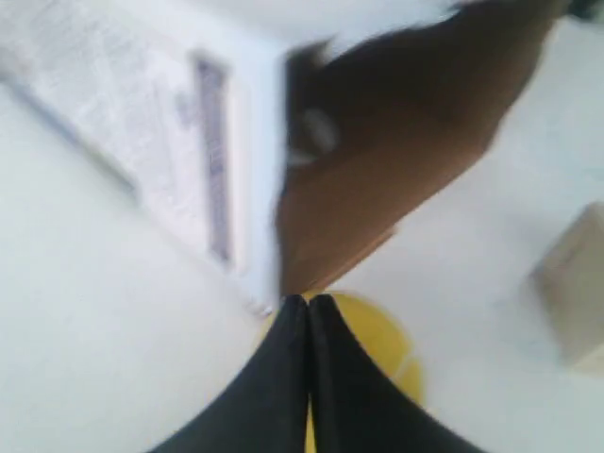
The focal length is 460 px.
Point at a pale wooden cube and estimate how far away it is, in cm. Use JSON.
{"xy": [571, 273], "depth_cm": 22.5}
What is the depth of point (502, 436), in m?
0.190
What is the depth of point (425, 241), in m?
0.268
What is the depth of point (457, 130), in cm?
35.6
